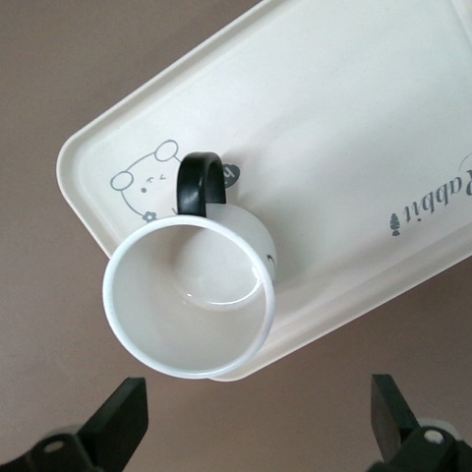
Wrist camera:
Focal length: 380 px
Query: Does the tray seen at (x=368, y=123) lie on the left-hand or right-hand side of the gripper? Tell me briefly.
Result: Relative to the gripper, the tray seen at (x=368, y=123) is on the right.
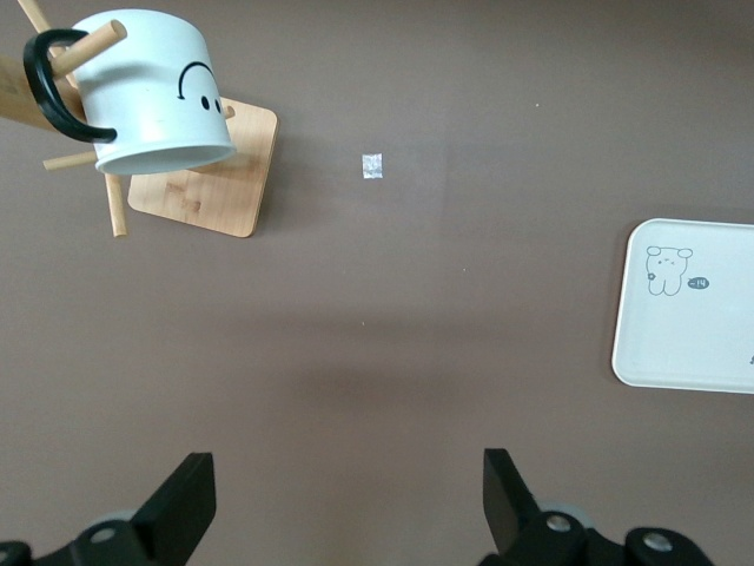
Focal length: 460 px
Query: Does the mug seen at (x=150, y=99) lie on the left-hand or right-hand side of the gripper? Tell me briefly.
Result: Relative to the gripper, the mug seen at (x=150, y=99) is on the left.
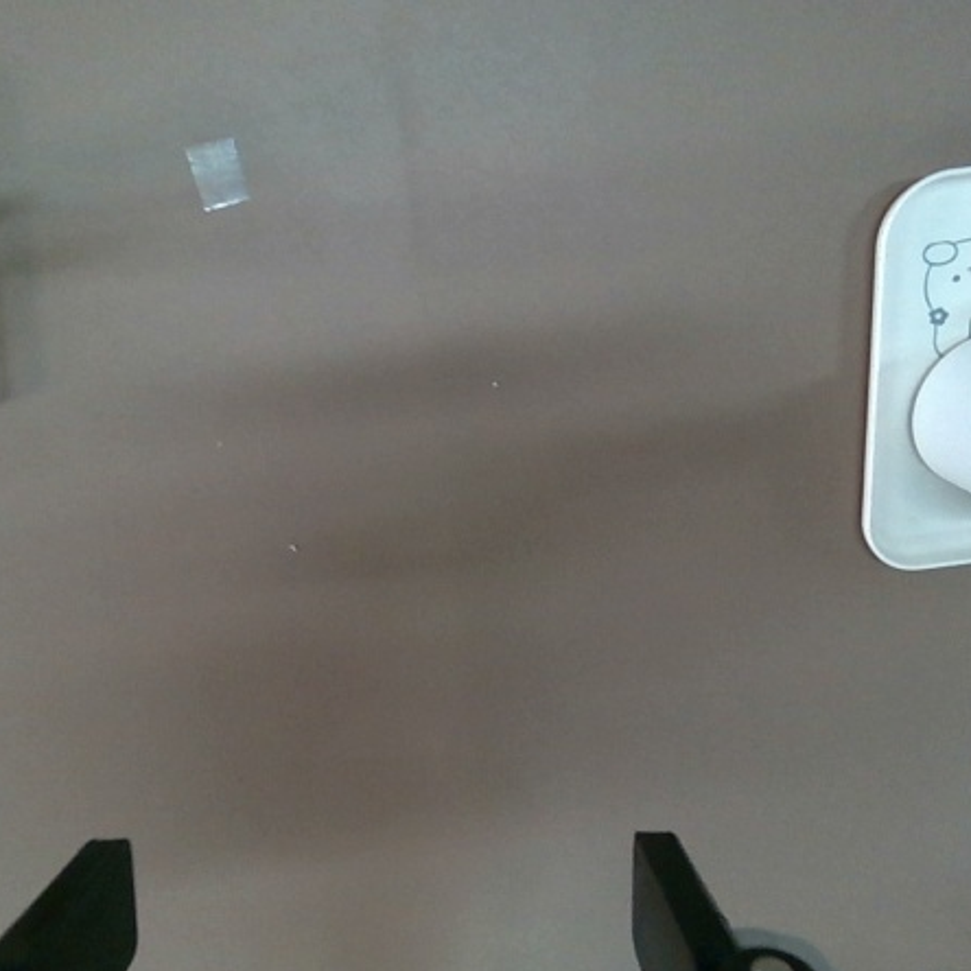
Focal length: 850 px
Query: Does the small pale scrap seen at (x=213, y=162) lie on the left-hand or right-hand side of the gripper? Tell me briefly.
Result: Relative to the gripper, the small pale scrap seen at (x=213, y=162) is on the left.
